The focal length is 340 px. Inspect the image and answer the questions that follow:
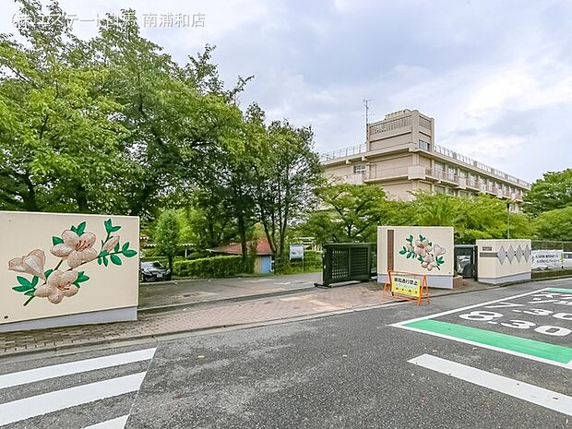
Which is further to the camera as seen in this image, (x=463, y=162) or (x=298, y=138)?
(x=463, y=162)

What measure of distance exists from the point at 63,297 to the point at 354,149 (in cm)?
3165

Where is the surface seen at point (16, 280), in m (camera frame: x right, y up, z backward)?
(-4.29, -1.06, -5.44)

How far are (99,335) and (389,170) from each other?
29376 mm

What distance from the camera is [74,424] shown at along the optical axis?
9.78 feet

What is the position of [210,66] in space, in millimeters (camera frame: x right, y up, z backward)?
(-2718, 5336, -12375)

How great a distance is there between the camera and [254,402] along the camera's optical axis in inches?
133

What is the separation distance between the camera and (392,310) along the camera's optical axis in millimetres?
8094

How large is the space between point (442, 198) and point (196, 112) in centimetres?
1120

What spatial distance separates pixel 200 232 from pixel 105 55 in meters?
16.2

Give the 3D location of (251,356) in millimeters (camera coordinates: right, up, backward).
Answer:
(-481, -1976, -4762)

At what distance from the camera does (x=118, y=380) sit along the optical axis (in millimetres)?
3916

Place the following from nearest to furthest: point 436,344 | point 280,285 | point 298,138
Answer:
point 436,344 → point 280,285 → point 298,138

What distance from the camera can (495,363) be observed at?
4531mm

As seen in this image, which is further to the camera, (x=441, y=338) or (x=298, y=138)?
(x=298, y=138)

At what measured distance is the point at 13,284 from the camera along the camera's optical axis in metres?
5.42

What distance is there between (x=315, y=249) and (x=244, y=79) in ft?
46.1

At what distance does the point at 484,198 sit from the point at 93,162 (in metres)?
17.3

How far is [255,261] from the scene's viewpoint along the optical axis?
21750mm

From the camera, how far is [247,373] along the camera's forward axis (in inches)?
163

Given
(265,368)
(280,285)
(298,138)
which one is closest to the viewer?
(265,368)

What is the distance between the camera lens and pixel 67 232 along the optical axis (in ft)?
19.4
